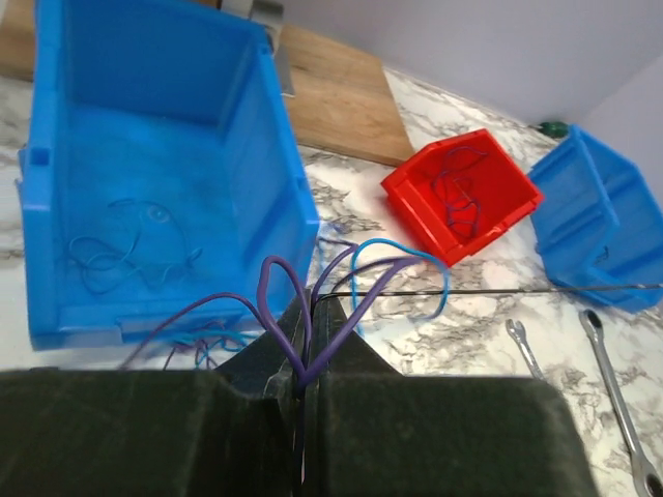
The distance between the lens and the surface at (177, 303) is 24.2cm.
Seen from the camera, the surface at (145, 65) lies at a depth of 32.7cm.
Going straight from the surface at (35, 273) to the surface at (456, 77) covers 71.0cm.
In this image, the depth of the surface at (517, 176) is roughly 50.6cm.
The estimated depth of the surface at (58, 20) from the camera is 23.8cm.
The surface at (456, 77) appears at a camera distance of 71.2cm.
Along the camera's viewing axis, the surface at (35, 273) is 18.9cm out.
